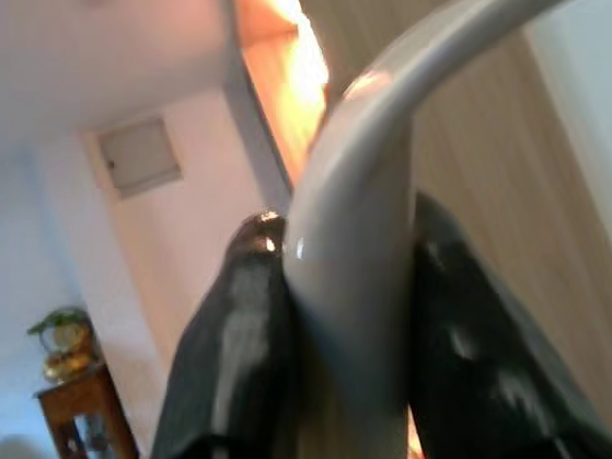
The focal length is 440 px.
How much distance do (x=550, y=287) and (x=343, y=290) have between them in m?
0.989

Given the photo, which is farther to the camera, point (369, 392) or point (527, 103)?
point (527, 103)

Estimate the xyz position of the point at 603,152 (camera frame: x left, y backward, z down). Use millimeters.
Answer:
(-568, -865, -146)

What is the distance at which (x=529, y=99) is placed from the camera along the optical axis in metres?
0.929

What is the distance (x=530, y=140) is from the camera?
0.924 metres

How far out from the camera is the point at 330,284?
64 millimetres

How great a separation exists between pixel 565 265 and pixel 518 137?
279 millimetres

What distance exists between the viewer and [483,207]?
91.0 centimetres

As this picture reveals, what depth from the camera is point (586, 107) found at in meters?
0.868

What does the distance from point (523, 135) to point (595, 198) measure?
0.193 meters

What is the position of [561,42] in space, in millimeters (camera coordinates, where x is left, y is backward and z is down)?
(-493, -877, -362)

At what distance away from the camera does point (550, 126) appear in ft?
3.047

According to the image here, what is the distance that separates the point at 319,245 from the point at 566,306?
3.332 ft

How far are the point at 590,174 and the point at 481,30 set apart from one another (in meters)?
0.990

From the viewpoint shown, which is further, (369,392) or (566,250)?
(566,250)

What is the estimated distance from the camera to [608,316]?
92.2 centimetres

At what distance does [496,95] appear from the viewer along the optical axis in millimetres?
925

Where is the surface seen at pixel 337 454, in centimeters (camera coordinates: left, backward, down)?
(-0.5, -7.6, 3.9)

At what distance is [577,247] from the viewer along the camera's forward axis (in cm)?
92.3

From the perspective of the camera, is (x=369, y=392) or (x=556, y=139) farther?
(x=556, y=139)
